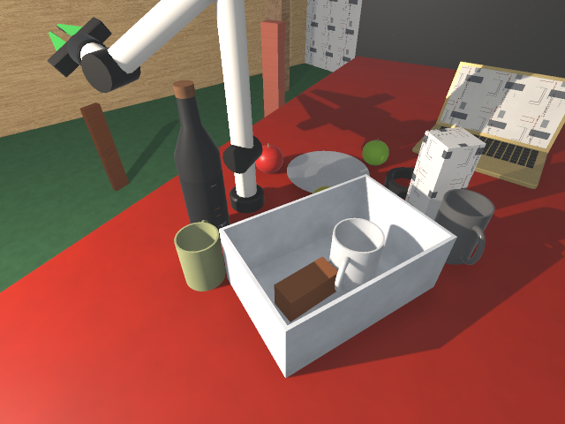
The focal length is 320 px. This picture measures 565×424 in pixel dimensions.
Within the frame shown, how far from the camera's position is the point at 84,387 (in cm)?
43.6

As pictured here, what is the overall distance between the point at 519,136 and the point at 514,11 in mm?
756

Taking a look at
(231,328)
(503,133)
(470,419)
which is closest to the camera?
(470,419)

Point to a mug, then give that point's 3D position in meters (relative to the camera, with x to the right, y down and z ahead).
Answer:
(204,262), at (-0.124, 0.081, 0.513)

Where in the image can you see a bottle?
(199,162)

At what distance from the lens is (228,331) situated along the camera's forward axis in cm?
49.8

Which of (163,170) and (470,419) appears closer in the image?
(470,419)

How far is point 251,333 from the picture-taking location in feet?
1.62

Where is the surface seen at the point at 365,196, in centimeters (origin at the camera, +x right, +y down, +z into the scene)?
(16.3, -3.0, 63.2)

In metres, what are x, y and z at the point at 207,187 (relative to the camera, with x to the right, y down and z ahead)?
(-0.129, -0.042, 0.554)

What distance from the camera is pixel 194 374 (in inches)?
17.68

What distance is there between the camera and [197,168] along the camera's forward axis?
0.53 metres

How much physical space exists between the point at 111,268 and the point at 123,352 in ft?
0.58

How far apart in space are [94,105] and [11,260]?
963mm

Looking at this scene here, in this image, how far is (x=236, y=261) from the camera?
47.1 centimetres

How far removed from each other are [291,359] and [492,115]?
0.93 meters

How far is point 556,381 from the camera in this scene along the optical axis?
44.0 centimetres

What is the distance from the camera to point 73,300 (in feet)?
1.78

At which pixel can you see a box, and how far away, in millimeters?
(305, 288), 494 millimeters

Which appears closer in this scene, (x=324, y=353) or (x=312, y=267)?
(x=324, y=353)
